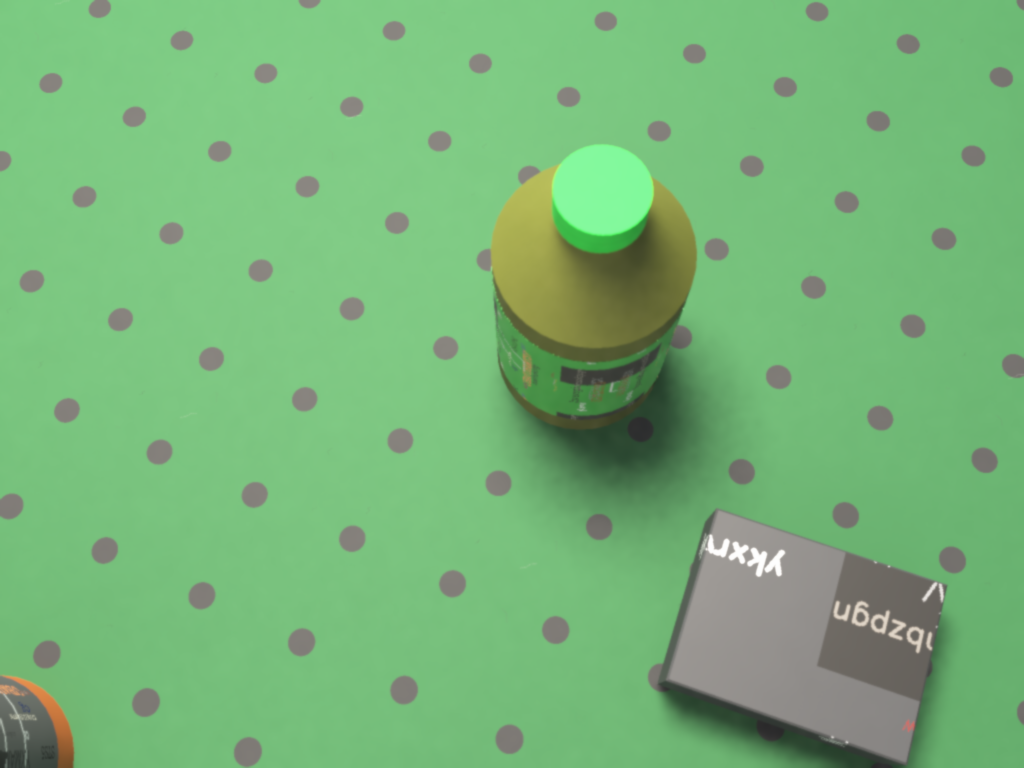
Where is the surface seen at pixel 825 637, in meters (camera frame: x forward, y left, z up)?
(0.400, -0.114, -0.092)

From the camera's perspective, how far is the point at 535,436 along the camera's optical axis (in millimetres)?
455

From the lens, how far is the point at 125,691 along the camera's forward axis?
1.395 ft

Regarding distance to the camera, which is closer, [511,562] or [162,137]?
[511,562]

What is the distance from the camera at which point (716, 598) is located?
40.5 cm

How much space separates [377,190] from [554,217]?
0.174 meters

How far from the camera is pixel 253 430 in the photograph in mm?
457

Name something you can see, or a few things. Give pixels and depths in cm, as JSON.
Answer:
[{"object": "box", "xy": [805, 637], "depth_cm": 40.0}]

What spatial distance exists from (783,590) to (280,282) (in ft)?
0.805

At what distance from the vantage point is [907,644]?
0.399 m

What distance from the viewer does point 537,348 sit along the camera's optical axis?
0.377 m

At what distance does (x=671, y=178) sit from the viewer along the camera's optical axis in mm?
491

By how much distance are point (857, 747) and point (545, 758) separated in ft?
0.374

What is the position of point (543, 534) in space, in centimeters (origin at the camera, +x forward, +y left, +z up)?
(44.3, -1.3, -6.1)

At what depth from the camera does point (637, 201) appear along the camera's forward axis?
1.077ft

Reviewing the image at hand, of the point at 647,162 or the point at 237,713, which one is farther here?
the point at 647,162

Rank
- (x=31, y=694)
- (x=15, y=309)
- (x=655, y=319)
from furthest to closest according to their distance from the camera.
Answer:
(x=15, y=309) > (x=31, y=694) > (x=655, y=319)

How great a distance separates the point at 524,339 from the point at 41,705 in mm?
226
